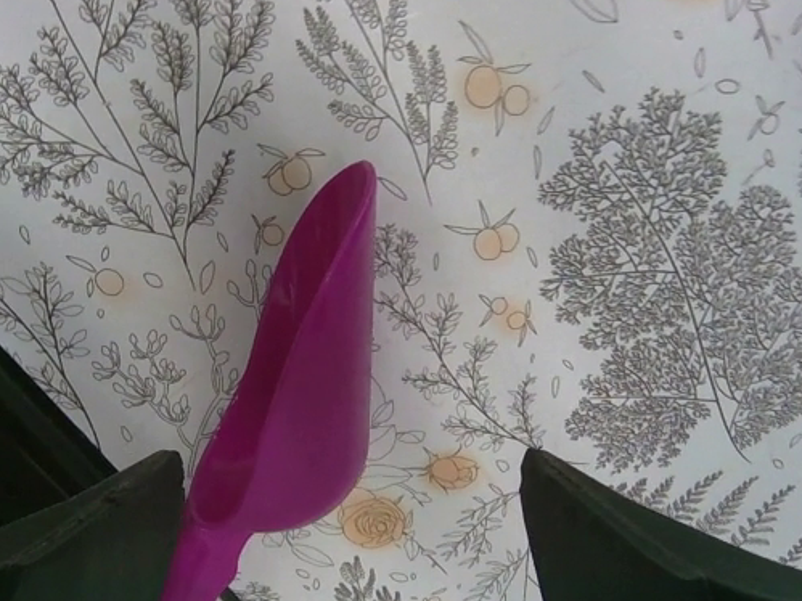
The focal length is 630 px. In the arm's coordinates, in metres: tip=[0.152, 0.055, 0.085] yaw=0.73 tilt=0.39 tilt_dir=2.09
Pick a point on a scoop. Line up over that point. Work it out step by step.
Scoop: pixel (283, 458)
Going straight down, the gripper lands at: (344, 408)
Error right in the image ≈ -0.016 m
Error up in the image ≈ -0.011 m
Image right, in the arm's axes = (cos(yaw), sin(yaw)) = (cos(0.73), sin(0.73)) = (0.745, 0.667)
Image up, in the arm's axes = (-sin(yaw), cos(yaw)) = (-0.667, 0.745)
Move = error right × image right + error up × image up = -0.016 × (0.745, 0.667) + (-0.011) × (-0.667, 0.745) = (-0.005, -0.019) m
Goal = tip + move = (0.152, 0.055) + (-0.005, -0.019) = (0.147, 0.036) m
Distance to move = √((-0.005)² + (-0.019)²) = 0.01965 m
Already lined up (within 0.02 m)? 0.01965 < 0.02, so yes
